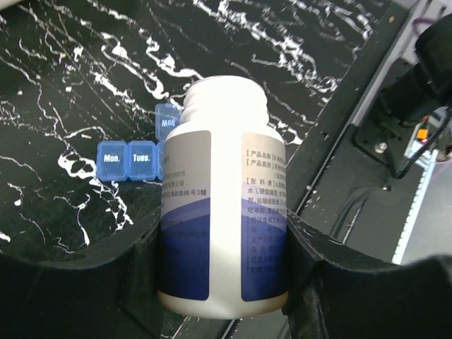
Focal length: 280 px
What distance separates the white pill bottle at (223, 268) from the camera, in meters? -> roughly 0.084 m
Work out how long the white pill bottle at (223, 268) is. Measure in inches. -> roughly 3.2 in
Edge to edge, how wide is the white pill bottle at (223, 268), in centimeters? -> roughly 4.5 cm
